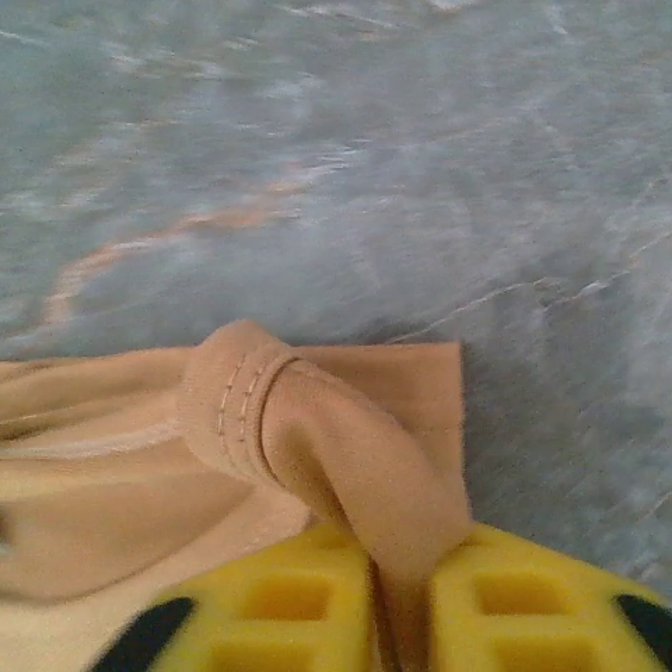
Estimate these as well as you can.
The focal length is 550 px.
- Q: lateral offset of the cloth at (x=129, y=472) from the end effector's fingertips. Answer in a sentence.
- I'd say 6.5 cm to the left.
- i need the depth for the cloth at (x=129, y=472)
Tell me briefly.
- Roughly 12.9 cm from the viewpoint.
